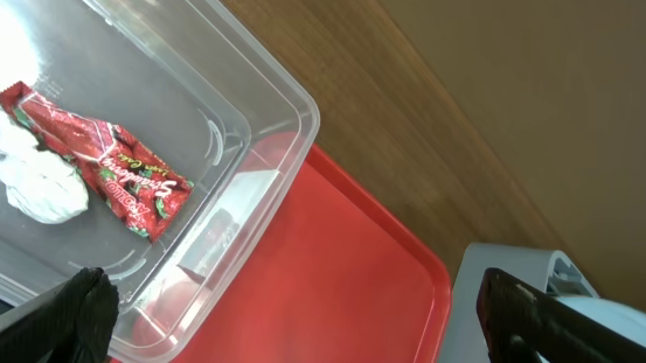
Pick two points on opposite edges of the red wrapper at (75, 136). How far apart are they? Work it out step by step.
Real span ≈ 13.5 cm
Endpoints: (11, 85), (173, 216)
Span in the image = sqrt((173 - 11)^2 + (216 - 85)^2) = 208 px
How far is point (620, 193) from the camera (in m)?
0.526
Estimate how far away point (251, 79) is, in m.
0.271
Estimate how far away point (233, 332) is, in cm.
30.5
